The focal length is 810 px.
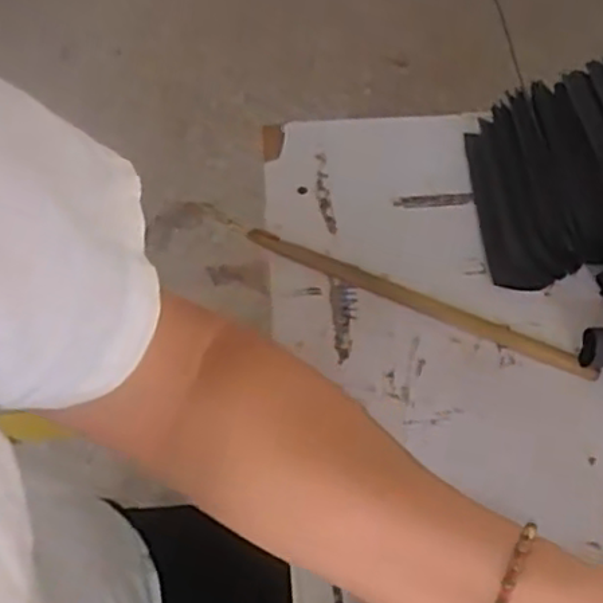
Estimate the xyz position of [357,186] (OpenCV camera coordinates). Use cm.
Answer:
(4.6, -9.1, 64.0)

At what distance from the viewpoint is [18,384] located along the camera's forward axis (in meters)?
0.309

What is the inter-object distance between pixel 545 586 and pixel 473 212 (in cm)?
35.5

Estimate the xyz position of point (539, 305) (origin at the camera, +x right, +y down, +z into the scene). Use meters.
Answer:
(0.175, 0.003, 0.575)

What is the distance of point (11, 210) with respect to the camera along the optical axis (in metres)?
0.293

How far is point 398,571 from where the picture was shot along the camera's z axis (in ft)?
1.111

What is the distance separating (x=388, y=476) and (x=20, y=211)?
18.4 cm

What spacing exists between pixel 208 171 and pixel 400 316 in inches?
49.16

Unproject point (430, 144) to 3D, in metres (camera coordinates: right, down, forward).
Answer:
(0.107, -0.130, 0.658)

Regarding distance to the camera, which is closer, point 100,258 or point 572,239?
point 100,258

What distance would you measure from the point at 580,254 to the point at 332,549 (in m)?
0.324

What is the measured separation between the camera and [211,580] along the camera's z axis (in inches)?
23.96

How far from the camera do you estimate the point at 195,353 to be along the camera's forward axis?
0.390 m

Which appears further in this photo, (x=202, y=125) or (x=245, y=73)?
(x=245, y=73)

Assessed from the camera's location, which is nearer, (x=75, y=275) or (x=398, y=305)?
(x=75, y=275)

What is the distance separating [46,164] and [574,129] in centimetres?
40.3

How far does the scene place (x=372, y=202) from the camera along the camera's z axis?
24.97 inches

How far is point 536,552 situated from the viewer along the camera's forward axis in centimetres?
33.2

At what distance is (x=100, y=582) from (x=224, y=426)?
162 mm

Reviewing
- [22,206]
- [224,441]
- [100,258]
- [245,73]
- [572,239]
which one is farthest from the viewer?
[245,73]

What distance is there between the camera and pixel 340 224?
624mm

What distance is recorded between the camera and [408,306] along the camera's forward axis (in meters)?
0.581

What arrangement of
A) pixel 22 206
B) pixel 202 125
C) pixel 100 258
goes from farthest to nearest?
pixel 202 125
pixel 100 258
pixel 22 206
